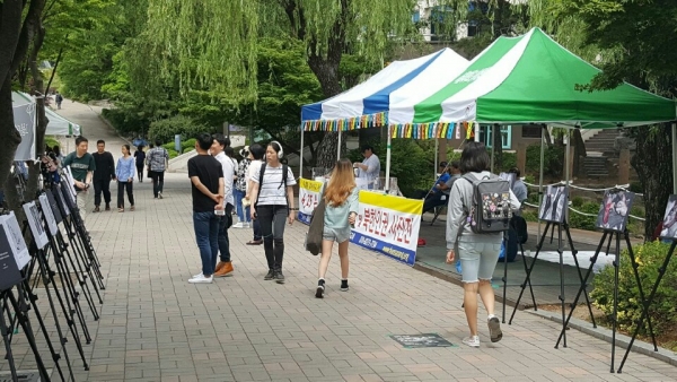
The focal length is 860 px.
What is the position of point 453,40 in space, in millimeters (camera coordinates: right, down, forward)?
(3700, -4867, 27734)

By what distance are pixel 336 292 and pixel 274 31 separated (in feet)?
53.0

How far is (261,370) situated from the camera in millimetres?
6957

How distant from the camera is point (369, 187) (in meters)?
18.3

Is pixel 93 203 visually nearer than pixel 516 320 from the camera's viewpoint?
No

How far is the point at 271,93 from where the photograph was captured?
2581 centimetres

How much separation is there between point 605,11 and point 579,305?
333cm

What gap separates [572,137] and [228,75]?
784 inches

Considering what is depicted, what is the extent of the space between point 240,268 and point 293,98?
13.5 meters

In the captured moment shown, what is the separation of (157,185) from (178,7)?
716 cm

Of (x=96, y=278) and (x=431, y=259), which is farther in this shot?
(x=431, y=259)

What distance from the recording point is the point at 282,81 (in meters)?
26.3

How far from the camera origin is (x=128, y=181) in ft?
74.1

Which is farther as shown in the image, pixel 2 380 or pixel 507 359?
pixel 507 359

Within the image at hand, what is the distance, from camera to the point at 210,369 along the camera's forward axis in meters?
6.97

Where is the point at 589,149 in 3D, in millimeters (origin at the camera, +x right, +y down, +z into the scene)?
(12138, -1991, 41500)

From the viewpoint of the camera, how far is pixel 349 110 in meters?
16.5

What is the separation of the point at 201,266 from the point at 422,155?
58.5 ft

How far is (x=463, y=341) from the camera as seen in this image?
8.05m

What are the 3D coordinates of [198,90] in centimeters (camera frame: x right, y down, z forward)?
(-434, -309, 2655)

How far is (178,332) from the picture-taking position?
8328mm

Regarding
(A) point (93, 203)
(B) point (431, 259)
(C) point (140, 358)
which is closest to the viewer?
(C) point (140, 358)

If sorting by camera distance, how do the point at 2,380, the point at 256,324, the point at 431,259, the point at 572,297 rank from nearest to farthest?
1. the point at 2,380
2. the point at 256,324
3. the point at 572,297
4. the point at 431,259
